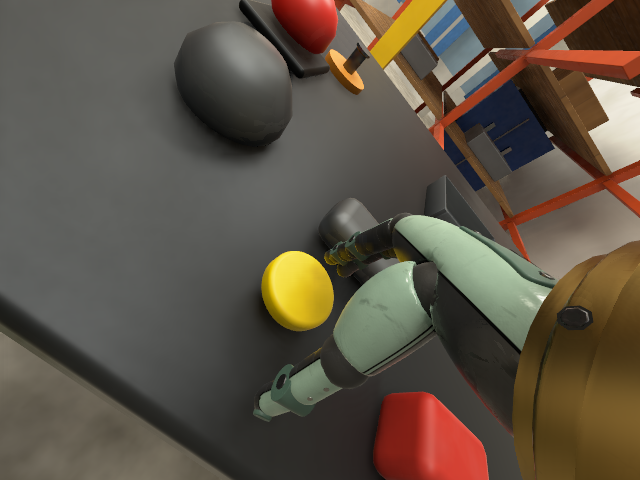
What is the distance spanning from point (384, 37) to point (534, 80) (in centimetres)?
162.4

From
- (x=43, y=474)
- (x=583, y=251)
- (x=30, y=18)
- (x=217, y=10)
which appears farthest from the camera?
(x=583, y=251)

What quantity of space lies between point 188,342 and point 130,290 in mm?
45

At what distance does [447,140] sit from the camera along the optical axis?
3.21 metres

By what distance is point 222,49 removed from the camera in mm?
211

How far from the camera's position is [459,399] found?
1.029ft

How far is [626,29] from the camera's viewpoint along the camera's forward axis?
235.7 centimetres

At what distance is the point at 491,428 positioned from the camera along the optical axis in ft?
1.09

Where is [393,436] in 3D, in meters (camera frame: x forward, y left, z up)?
(0.192, -0.056, -0.150)

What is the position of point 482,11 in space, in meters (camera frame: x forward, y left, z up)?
(2.569, -1.661, 2.336)

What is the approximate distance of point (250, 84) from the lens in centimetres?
22.1

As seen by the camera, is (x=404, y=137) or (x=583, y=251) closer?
(x=404, y=137)

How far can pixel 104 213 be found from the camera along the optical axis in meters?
0.15

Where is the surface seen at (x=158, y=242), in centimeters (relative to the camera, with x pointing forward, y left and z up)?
(16.8, 10.8, -0.2)

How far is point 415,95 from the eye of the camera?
21.896 feet

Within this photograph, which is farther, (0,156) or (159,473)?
(159,473)

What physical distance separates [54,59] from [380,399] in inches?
14.54

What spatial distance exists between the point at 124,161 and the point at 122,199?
0.03 metres

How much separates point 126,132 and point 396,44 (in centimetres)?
232.9

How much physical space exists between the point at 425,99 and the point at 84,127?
2750 mm

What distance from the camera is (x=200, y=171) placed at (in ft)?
0.70

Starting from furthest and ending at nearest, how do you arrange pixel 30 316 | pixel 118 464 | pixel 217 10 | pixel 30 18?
pixel 118 464 > pixel 217 10 > pixel 30 18 > pixel 30 316
